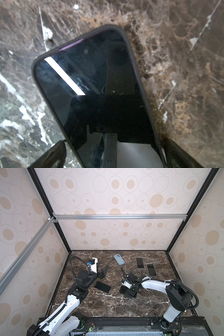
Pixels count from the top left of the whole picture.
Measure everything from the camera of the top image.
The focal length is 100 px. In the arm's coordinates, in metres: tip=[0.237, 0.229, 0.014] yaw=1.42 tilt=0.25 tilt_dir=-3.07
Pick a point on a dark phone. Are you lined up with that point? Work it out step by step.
Dark phone: pixel (95, 85)
Where the gripper would land: (114, 143)
Error right in the image ≈ -0.015 m
Error up in the image ≈ 0.052 m
Image right, in the arm's axes = (cos(yaw), sin(yaw)) = (cos(1.42), sin(1.42)) = (0.150, 0.989)
Image up, in the arm's axes = (-sin(yaw), cos(yaw)) = (-0.989, 0.150)
Move = error right · image right + error up · image up = -0.015 · (0.150, 0.989) + 0.052 · (-0.989, 0.150) = (-0.054, -0.007) m
Target = tip + move = (0.237, 0.229) + (-0.054, -0.007) = (0.183, 0.222) m
Distance to move = √((-0.054)² + (-0.007)²) = 0.054 m
Lined up (within 0.02 m)? 0.054 ≥ 0.02, so no
